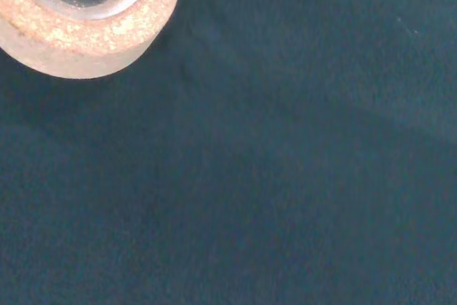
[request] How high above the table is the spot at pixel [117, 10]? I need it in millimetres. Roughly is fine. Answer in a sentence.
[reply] Measured up from the table, the spot at pixel [117, 10] is at 31 mm.
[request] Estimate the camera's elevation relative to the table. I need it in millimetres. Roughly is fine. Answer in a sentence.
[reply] The lens's height over the table is 220 mm.
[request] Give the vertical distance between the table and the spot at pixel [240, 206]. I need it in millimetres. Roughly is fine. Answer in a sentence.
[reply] The spot at pixel [240, 206] is 0 mm above the table.
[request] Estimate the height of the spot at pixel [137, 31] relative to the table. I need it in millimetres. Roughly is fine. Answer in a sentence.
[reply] The spot at pixel [137, 31] is 30 mm above the table.
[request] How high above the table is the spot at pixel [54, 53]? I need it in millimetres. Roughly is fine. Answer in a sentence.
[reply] The spot at pixel [54, 53] is 24 mm above the table.
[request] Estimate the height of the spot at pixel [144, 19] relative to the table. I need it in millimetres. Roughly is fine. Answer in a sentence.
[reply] Measured up from the table, the spot at pixel [144, 19] is at 31 mm.
